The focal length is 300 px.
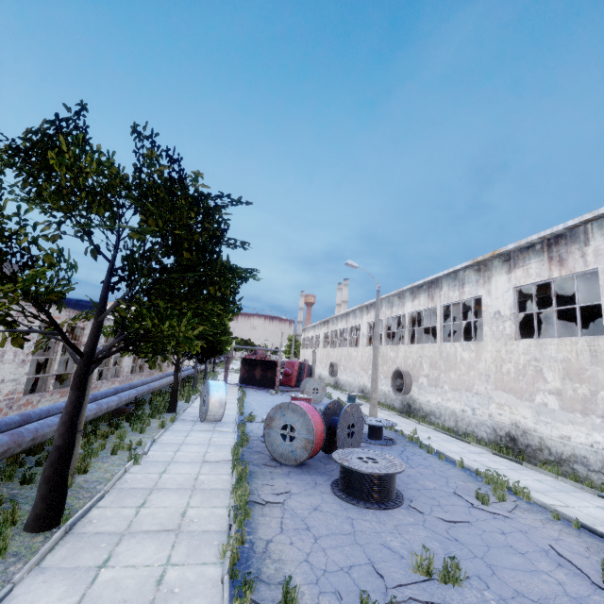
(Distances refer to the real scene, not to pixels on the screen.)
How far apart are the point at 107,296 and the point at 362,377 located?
28.4 m

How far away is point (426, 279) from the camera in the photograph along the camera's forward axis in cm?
2188

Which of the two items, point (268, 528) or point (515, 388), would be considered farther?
point (515, 388)

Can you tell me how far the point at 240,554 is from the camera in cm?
561

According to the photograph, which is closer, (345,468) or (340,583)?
(340,583)

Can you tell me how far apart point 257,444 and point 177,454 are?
125 inches

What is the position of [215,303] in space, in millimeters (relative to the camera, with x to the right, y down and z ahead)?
(-2190, 36, 7660)

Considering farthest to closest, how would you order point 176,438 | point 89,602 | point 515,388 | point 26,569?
1. point 515,388
2. point 176,438
3. point 26,569
4. point 89,602

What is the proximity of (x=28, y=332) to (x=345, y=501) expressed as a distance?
324 inches

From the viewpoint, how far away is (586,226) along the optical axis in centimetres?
1208

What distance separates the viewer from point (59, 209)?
6.65m

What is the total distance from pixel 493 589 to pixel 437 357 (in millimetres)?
16090

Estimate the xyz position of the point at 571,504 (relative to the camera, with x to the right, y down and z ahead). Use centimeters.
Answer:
(822, 617, 921)

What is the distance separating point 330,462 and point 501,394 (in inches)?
386

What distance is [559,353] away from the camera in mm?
12531

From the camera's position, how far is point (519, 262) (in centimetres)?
1491

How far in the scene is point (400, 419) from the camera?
839 inches

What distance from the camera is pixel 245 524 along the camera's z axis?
6609 millimetres

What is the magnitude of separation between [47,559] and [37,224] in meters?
5.70

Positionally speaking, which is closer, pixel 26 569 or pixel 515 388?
pixel 26 569

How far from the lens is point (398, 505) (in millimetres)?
8023

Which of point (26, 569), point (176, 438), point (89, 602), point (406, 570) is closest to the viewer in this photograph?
point (89, 602)

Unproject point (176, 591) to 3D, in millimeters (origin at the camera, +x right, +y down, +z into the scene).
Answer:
(-1918, 4437, 4633)
